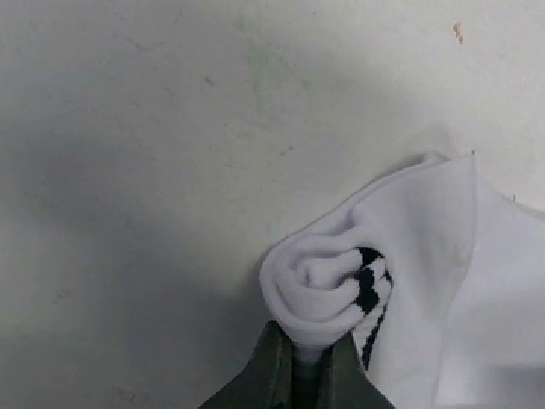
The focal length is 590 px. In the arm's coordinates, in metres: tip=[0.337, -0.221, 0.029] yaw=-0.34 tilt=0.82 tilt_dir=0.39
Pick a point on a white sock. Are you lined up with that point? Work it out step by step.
White sock: pixel (488, 302)
Where the gripper would land if lowered straight down: (276, 311)
Offset right in the picture ≈ 0.084 m
Offset up in the picture ≈ -0.018 m
Picture right, in the arm's axes = (cos(yaw), sin(yaw)) = (cos(-0.34), sin(-0.34)) = (0.943, -0.333)
Picture up, in the arm's axes = (-sin(yaw), cos(yaw)) = (0.333, 0.943)
Move = offset right × picture right + offset up × picture up = 0.084 × (0.943, -0.333) + (-0.018) × (0.333, 0.943) = (0.073, -0.045) m
Target = tip + move = (0.337, -0.221) + (0.073, -0.045) = (0.410, -0.266) m
Distance to move = √(0.073² + (-0.045)²) = 0.086 m
Lined up (within 0.02 m)? 0.086 ≥ 0.02, so no
